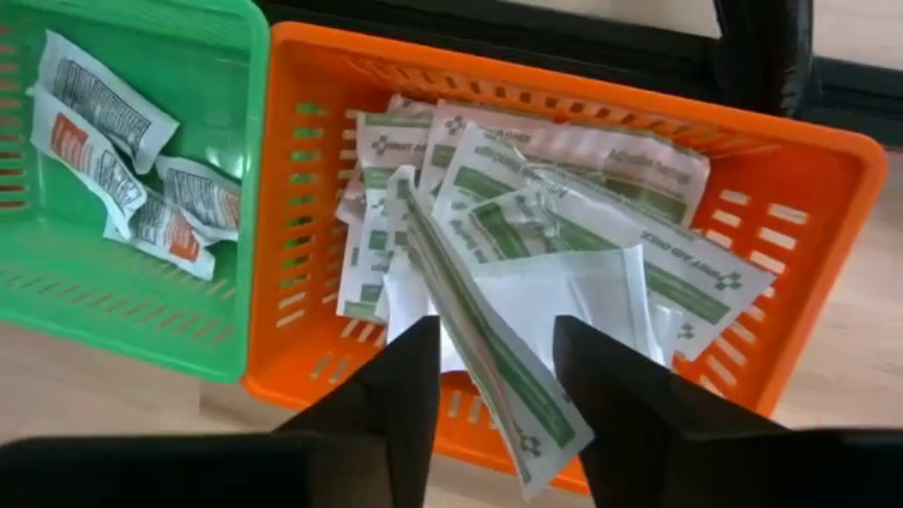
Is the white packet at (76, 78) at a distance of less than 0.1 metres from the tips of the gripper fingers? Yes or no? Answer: no
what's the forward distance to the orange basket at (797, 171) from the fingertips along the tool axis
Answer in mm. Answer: 17 millimetres
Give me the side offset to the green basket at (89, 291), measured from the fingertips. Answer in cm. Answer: left 14.9 centimetres
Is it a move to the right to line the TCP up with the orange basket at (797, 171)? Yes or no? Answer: yes
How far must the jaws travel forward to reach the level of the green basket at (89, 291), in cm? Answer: 5.7 centimetres
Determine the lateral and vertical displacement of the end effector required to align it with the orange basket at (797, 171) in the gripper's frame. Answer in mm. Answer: right 74 millimetres; up 35 millimetres
